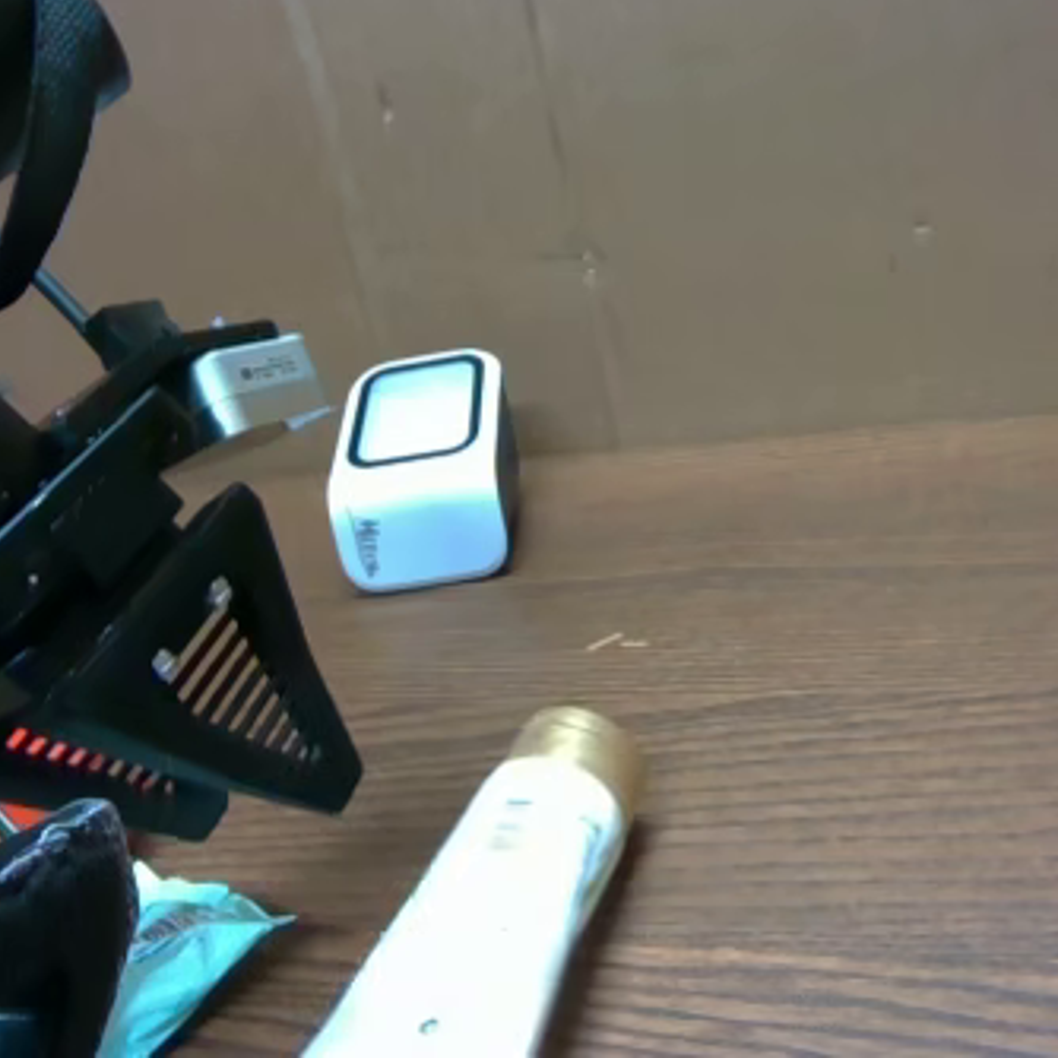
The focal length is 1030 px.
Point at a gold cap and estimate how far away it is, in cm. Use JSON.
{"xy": [565, 736], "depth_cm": 33.9}
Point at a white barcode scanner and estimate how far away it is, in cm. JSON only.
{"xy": [426, 470], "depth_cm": 52.3}
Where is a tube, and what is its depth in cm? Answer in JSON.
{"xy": [454, 983], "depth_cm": 26.9}
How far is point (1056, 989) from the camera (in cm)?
27.3
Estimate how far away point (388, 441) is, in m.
0.547
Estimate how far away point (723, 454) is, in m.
0.621
